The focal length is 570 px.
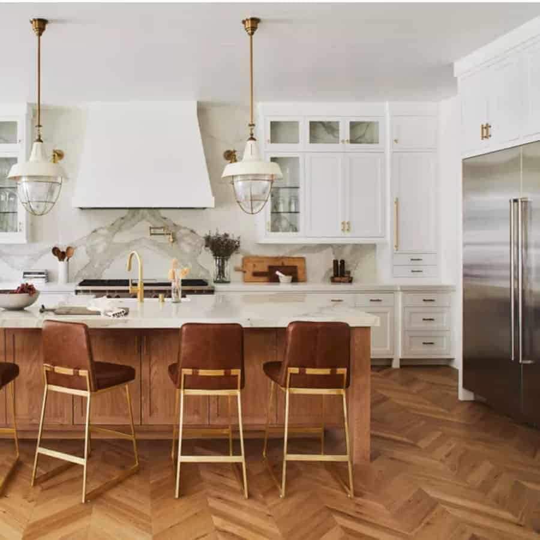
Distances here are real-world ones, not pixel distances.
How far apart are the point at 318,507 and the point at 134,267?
13.5 ft

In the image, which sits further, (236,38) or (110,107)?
(110,107)

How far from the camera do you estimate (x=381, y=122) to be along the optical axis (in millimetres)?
6039

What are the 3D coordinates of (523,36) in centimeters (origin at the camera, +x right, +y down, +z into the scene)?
(178, -164, 397)

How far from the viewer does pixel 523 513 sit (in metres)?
2.71

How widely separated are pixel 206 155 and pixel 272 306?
3177 mm

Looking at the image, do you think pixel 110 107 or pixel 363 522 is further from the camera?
pixel 110 107

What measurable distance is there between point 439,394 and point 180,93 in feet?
12.3

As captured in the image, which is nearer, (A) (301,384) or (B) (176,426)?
(A) (301,384)

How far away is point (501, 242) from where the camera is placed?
417cm

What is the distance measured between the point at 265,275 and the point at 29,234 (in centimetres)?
258

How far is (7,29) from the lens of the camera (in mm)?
4000

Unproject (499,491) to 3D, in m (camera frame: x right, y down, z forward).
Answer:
(1.20, 1.16, 2.96)

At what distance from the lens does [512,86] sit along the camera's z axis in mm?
4090

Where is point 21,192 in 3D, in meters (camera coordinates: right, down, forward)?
(-1.56, -0.49, 3.55)

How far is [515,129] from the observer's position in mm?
4066

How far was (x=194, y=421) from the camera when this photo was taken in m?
3.53

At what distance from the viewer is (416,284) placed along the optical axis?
19.1ft

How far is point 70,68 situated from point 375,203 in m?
3.25

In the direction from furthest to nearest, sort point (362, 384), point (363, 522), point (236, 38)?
point (236, 38), point (362, 384), point (363, 522)

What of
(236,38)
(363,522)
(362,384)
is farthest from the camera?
(236,38)

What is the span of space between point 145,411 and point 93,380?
726mm

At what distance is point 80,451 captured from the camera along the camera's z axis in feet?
11.4
